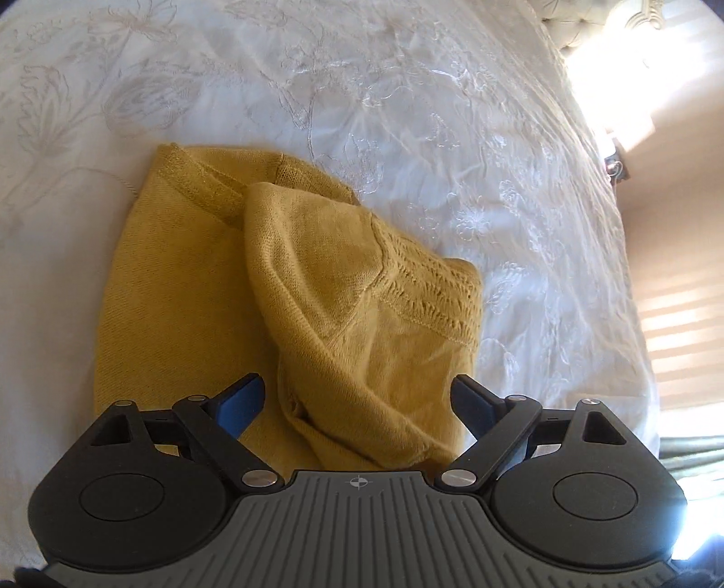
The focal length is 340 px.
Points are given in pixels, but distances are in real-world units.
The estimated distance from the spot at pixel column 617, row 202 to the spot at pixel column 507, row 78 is 167.9 centimetres.
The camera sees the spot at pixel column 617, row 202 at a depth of 157.0 centimetres.
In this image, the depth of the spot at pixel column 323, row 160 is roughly 20.5 centimetres.
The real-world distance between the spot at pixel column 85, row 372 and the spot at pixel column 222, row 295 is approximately 7.7 centimetres.
